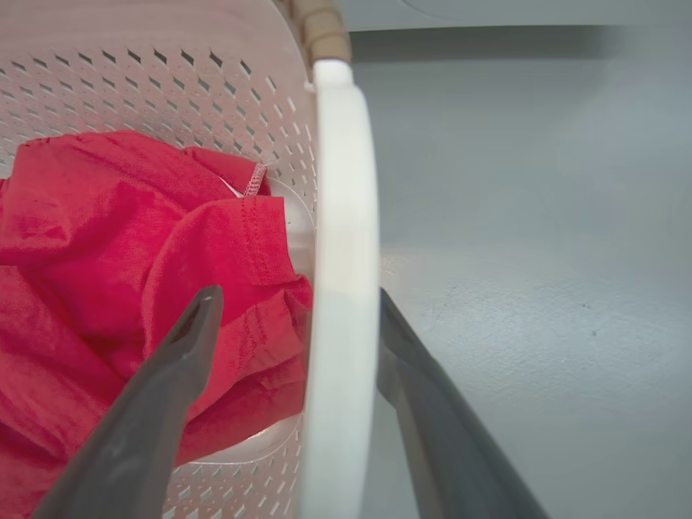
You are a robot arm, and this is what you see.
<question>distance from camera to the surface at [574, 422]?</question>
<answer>About 19.3 centimeters</answer>
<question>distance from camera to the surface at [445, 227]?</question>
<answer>About 21.8 centimeters</answer>
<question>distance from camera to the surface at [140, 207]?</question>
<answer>About 17.0 centimeters</answer>
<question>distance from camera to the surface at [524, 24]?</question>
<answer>About 22.9 centimeters</answer>
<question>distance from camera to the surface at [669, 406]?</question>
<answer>About 19.0 centimeters</answer>
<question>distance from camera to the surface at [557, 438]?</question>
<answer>About 19.2 centimeters</answer>
